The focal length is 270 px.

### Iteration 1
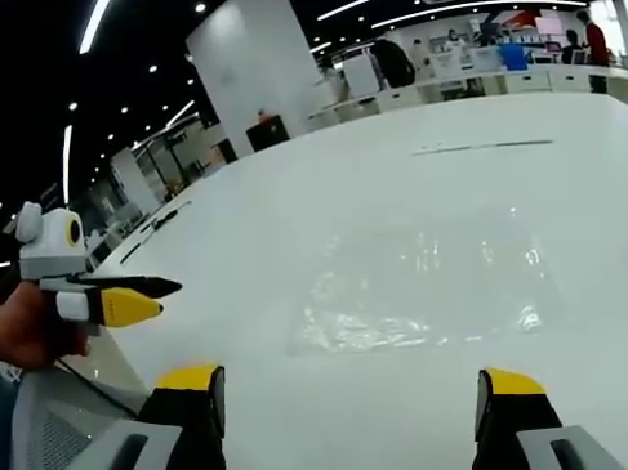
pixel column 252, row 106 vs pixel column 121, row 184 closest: pixel column 252, row 106

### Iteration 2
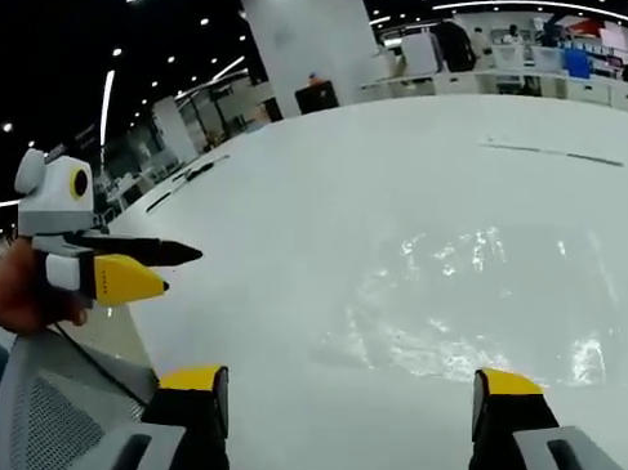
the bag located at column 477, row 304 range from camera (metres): 0.18

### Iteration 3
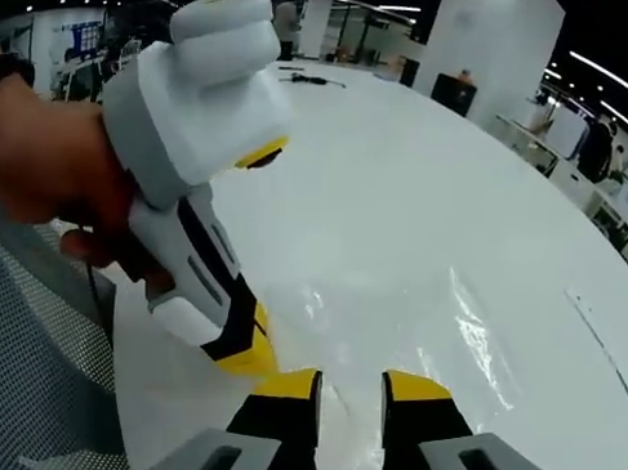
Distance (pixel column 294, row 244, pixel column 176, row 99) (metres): 0.23
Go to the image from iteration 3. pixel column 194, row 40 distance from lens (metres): 0.06
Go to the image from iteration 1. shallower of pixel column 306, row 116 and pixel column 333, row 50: pixel column 306, row 116

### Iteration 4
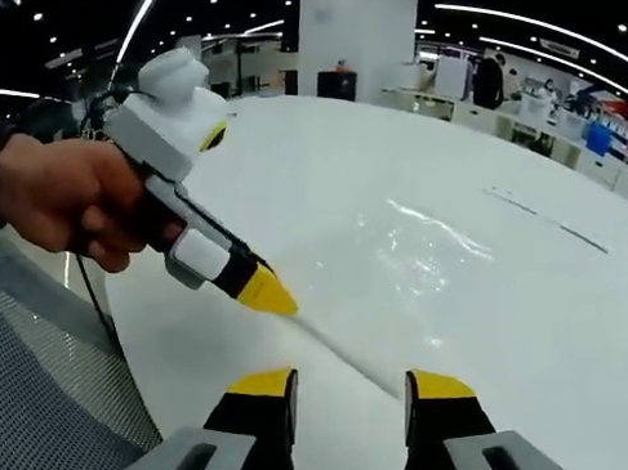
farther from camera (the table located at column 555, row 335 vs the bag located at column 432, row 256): bag
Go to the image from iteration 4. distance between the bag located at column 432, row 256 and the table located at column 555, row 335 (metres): 0.17
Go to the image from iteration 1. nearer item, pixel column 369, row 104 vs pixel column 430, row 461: pixel column 430, row 461
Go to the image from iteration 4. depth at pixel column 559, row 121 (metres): 1.34
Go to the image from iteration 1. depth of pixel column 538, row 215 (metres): 0.23
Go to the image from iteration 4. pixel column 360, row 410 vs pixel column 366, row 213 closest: pixel column 360, row 410
